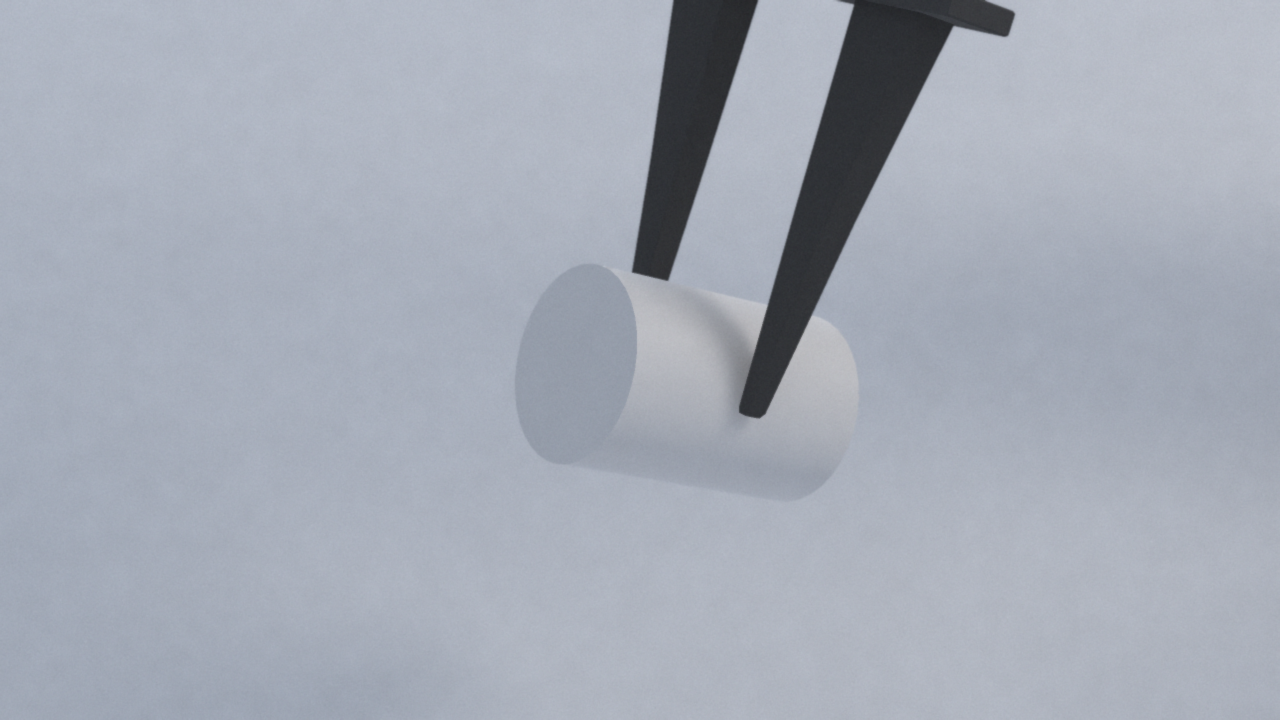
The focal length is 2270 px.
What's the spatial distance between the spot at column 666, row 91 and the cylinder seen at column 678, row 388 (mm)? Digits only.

89

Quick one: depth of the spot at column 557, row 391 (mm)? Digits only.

532

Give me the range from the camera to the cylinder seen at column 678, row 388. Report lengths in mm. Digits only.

518

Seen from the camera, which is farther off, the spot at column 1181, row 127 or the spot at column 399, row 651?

spot at column 1181, row 127

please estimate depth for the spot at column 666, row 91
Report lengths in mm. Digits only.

568

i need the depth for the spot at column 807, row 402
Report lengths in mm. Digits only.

541

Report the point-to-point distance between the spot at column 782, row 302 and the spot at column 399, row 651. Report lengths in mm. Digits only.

173

